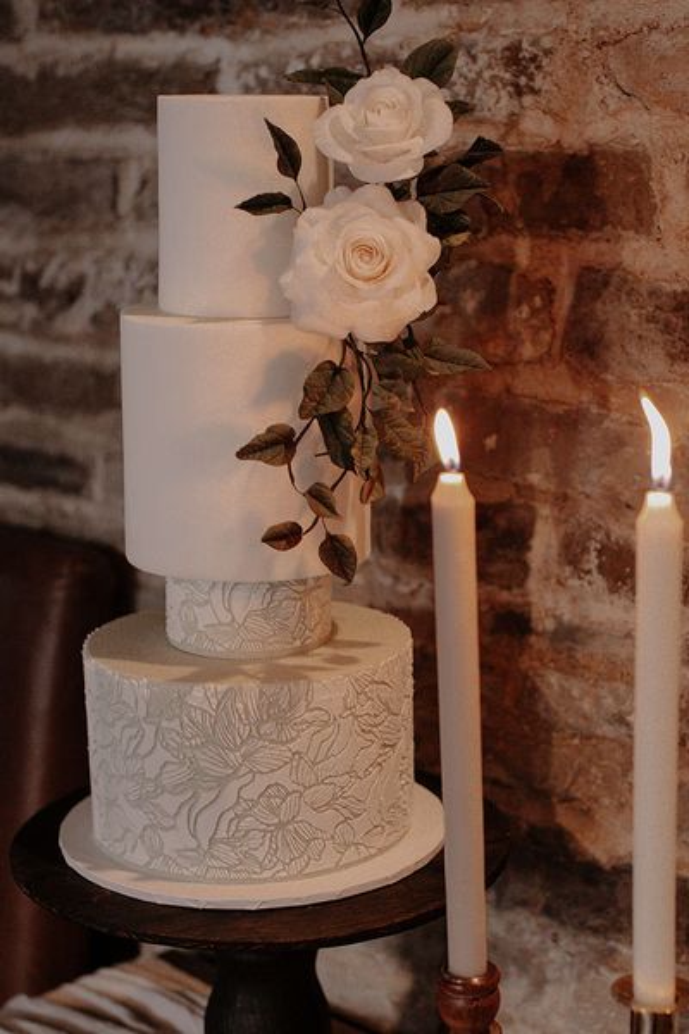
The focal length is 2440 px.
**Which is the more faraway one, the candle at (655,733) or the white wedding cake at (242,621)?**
the white wedding cake

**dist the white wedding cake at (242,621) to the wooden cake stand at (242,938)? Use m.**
approx. 0.22 m

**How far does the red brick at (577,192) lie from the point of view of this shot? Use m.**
approx. 1.69 m

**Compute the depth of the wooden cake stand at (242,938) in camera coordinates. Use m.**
approx. 1.52 m

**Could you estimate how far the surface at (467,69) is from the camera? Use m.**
approx. 1.73 m

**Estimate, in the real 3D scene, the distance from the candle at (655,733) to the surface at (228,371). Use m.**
approx. 0.47 m

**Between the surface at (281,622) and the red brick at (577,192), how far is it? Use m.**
approx. 0.36 m

